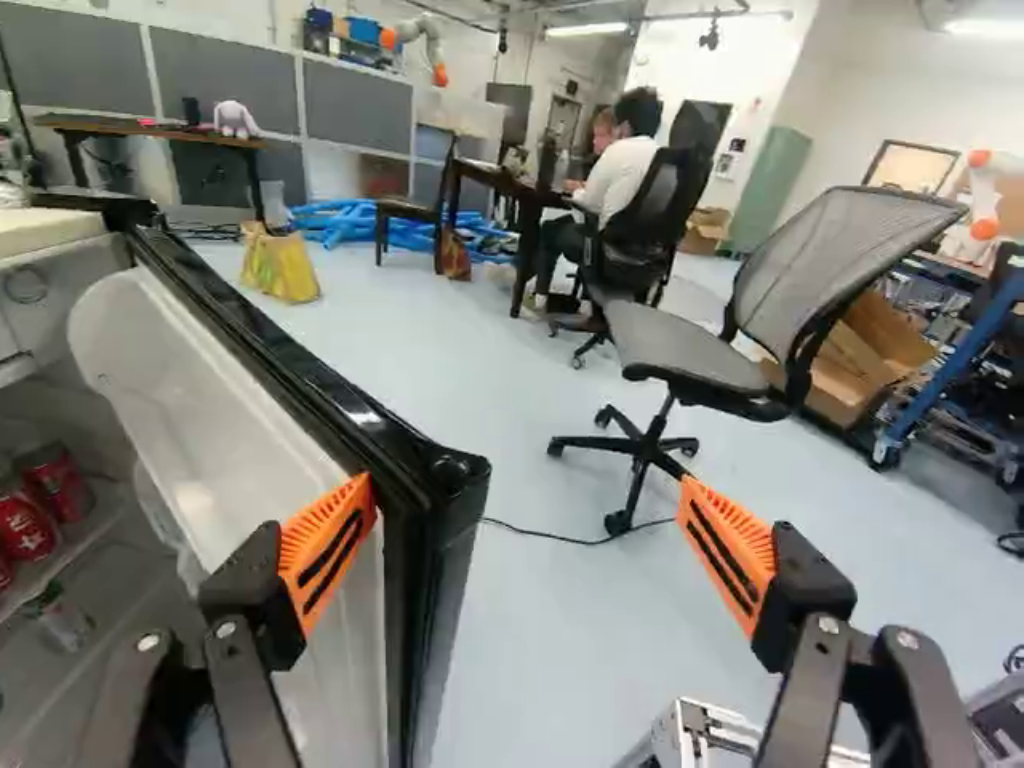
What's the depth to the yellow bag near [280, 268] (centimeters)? About 195.6 centimeters.
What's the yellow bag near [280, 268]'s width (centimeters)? About 40.9 centimeters.
